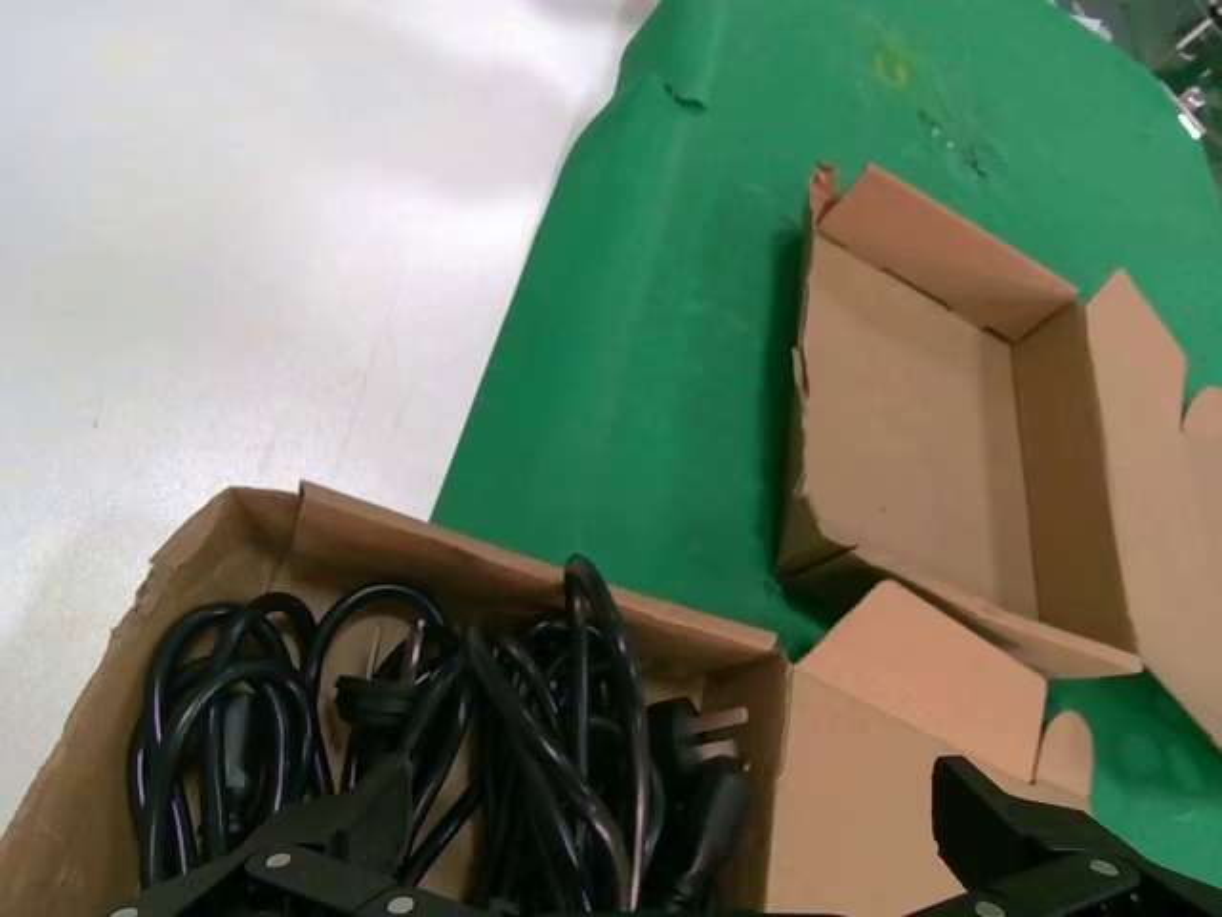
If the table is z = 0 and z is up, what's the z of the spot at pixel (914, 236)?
~0.040 meters
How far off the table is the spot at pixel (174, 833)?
~0.038 meters
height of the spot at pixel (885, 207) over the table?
~0.047 meters
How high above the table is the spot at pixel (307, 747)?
~0.028 meters
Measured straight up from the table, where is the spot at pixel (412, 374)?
~0.000 meters
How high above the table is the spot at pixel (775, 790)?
~0.059 meters
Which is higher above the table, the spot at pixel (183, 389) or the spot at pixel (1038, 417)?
The spot at pixel (1038, 417)
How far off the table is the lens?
~0.292 meters
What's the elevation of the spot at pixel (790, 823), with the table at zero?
~0.057 meters
